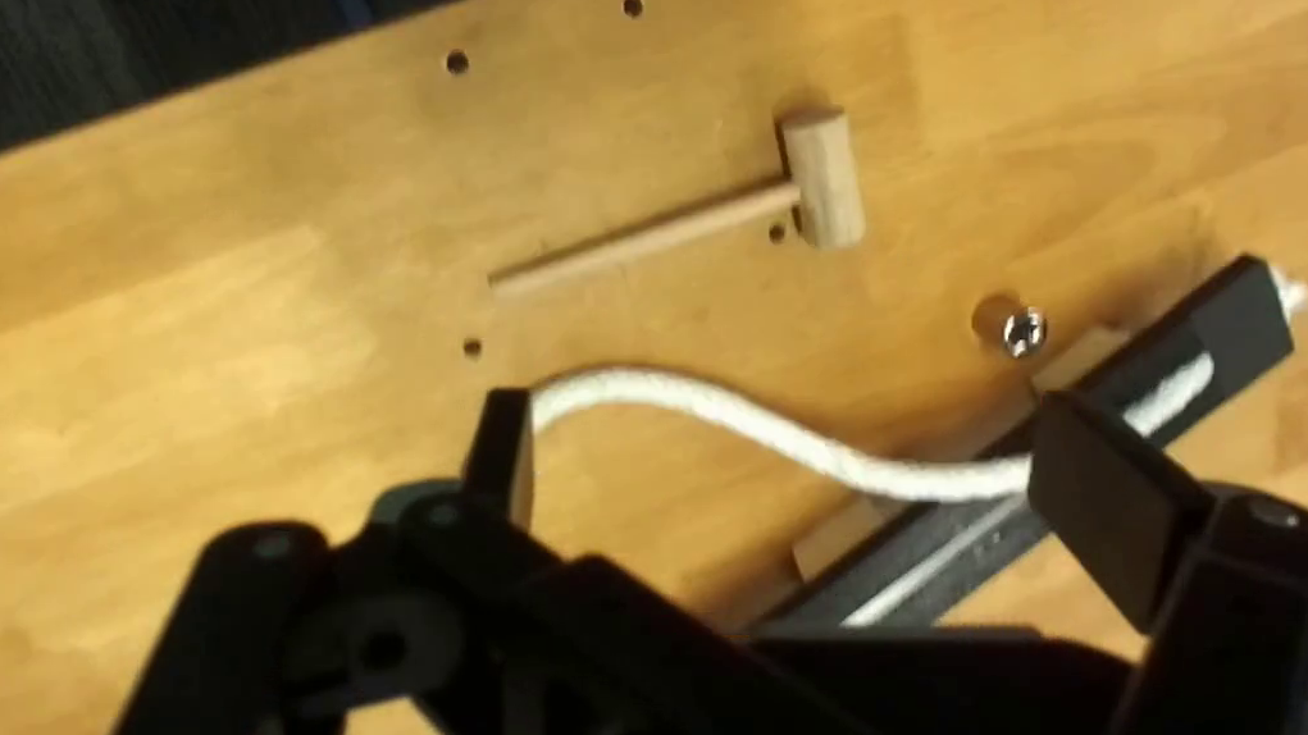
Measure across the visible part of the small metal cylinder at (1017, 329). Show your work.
Actual size ≈ 3.7 cm
Edges: (978, 305), (1041, 344)
Size in pixels = √((1041 − 978)² + (344 − 305)²) = 74 px
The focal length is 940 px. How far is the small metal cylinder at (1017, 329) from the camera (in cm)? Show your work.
Depth = focal length × actual size ÷ size in pixels = 940 × 3.7 ÷ 74 = 47.0 cm
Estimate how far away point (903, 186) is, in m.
0.47
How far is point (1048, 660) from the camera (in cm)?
9.3
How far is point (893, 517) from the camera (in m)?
0.52
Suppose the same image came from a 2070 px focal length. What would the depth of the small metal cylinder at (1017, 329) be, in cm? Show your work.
Depth = focal length × actual size ÷ size in pixels = 2070 × 3.7 ÷ 74 = 103.5 cm
